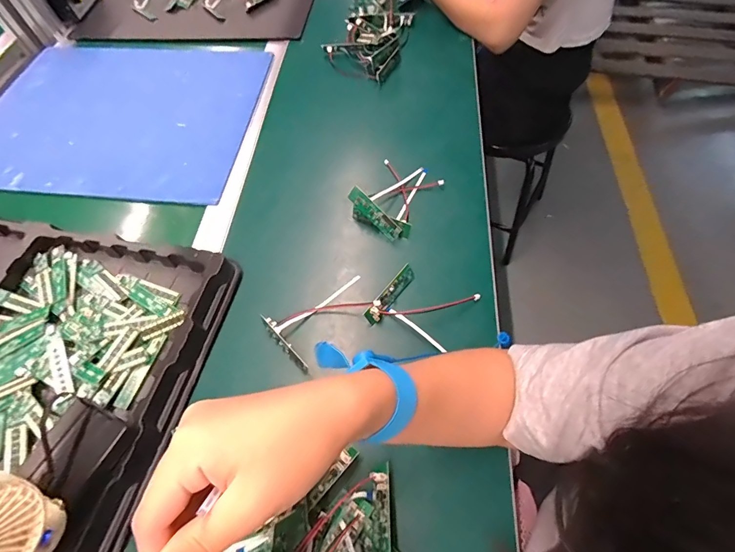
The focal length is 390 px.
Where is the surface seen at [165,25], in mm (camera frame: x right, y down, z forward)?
(-417, -515, 798)

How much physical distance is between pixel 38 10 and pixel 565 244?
5.255ft

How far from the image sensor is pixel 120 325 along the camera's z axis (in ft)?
1.426

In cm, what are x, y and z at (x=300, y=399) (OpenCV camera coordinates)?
(-3.4, 6.3, 19.8)

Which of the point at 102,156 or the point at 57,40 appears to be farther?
the point at 57,40

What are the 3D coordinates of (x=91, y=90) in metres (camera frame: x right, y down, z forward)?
(-0.486, -0.327, 0.682)

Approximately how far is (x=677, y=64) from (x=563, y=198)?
0.757 m

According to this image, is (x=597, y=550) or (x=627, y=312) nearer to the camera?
(x=597, y=550)

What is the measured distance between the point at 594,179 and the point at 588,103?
1.376 feet

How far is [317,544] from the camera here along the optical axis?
336 mm

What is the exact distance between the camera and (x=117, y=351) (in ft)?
1.388

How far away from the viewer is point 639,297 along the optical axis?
1.430 metres

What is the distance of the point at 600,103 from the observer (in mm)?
1650

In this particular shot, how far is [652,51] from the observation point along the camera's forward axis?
160.6 centimetres

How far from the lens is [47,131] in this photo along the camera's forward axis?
643 millimetres

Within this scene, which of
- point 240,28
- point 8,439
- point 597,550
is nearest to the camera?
point 597,550

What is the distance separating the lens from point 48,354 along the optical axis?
0.426m

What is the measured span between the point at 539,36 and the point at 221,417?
928mm

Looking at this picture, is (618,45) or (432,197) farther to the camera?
(618,45)

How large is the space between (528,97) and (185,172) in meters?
0.793

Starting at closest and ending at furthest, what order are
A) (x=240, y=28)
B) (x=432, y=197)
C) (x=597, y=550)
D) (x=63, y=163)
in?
(x=597, y=550) < (x=432, y=197) < (x=63, y=163) < (x=240, y=28)

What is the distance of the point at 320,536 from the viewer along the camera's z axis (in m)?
0.340

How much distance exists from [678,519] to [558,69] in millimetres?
963
